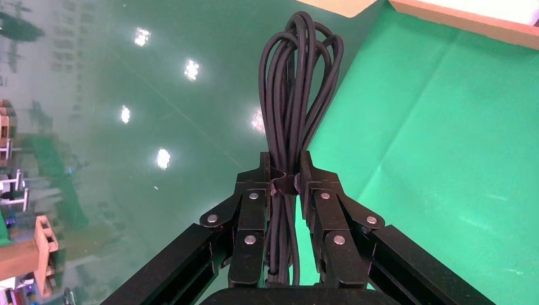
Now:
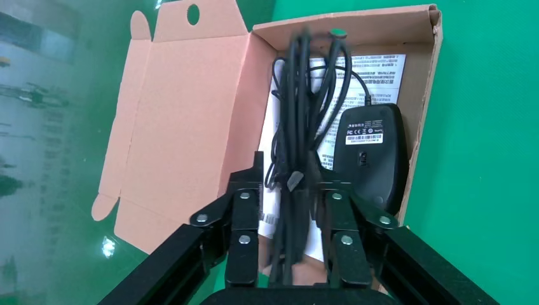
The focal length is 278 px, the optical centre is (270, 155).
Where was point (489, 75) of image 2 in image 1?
out of view
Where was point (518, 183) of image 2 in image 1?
out of view
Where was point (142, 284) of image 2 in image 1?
on the gripper
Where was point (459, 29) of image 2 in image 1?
out of view
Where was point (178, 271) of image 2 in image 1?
on the gripper
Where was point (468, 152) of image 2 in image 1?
out of view
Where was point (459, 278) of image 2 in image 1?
on the gripper
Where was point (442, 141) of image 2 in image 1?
out of view
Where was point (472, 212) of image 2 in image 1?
out of view
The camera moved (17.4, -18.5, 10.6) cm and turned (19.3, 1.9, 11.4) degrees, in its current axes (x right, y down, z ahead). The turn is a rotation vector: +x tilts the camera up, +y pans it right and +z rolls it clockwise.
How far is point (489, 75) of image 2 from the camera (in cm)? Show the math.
Same point in image 1: out of view, so can't triangulate
Depth ≈ 19.6 cm
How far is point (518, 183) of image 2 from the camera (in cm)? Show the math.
Same point in image 1: out of view, so can't triangulate
Depth ≈ 18.0 cm
